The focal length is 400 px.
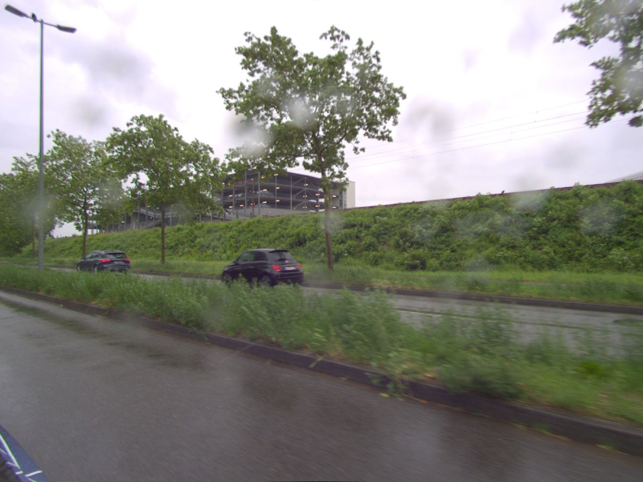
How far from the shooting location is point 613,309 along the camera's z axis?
30.8ft

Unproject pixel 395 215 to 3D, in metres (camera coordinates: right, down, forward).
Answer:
(6.57, -2.16, 35.65)

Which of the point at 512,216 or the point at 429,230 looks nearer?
the point at 512,216

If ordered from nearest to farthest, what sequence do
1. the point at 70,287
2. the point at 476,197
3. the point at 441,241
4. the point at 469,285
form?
the point at 70,287 < the point at 469,285 < the point at 441,241 < the point at 476,197

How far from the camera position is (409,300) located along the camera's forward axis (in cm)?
1290

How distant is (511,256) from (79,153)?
35.4m

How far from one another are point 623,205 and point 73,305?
27449mm

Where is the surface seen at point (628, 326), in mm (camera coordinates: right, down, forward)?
(7351, 1995, 9655)

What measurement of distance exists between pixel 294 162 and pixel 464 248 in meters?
13.4

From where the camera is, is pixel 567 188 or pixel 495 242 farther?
pixel 567 188

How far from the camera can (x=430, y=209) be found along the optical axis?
109 feet

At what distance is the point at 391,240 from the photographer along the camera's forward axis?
32.7m

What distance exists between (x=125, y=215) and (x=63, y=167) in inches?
248

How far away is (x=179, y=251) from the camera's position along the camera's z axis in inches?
2062

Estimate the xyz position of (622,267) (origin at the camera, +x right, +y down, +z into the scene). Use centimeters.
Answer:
(1488, 128, 1991)

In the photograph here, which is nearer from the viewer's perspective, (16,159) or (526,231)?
(526,231)

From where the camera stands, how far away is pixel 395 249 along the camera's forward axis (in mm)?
30996

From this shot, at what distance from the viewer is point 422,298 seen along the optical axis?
12.3 metres

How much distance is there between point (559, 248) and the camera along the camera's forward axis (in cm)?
2268

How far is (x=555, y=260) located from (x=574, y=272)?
6.86ft

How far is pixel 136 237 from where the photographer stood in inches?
2815

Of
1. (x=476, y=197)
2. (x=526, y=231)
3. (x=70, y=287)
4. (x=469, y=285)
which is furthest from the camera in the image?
(x=476, y=197)

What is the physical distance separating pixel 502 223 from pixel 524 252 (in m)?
3.45
